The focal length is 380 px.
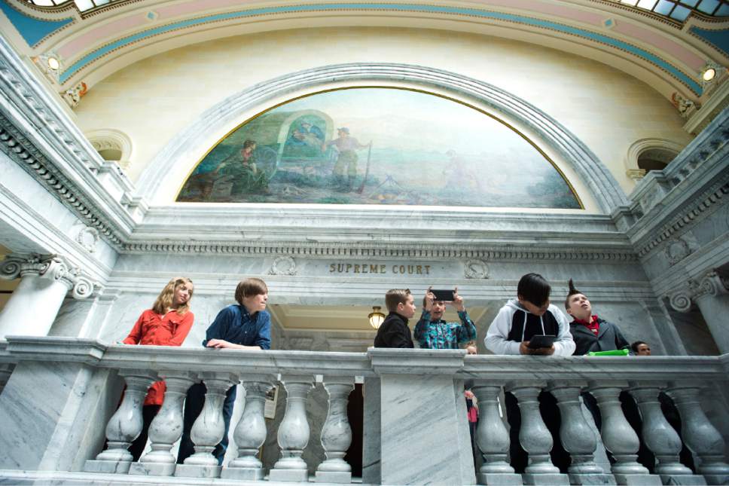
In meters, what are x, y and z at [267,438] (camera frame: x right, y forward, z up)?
(-1.76, 6.89, -3.56)

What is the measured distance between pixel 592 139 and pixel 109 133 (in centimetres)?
1029

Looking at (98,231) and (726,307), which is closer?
(726,307)

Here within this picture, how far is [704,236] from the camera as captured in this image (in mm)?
4949

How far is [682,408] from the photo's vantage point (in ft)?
6.61

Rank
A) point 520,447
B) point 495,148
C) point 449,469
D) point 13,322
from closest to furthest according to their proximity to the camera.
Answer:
point 449,469
point 520,447
point 13,322
point 495,148

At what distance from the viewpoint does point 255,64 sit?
31.4 feet

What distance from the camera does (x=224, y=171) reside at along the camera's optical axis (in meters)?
7.55

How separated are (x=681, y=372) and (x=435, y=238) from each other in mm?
4193

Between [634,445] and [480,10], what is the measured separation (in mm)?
11179

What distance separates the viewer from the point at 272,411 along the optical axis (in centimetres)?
638

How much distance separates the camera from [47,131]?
4.65 m

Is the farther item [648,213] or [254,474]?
[648,213]

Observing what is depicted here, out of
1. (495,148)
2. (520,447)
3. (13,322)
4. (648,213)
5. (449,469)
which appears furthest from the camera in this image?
(495,148)

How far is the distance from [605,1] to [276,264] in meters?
9.99

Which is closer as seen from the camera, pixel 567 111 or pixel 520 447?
pixel 520 447

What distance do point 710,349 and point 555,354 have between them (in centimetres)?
519

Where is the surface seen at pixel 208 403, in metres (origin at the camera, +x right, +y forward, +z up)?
(-0.82, 2.01, -0.85)

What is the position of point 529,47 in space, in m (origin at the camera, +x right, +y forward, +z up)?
(4.42, 10.15, 5.24)

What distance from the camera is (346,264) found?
6.18m

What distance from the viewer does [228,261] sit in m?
6.14

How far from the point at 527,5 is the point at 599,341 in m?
10.3

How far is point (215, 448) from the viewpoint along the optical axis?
6.91 ft
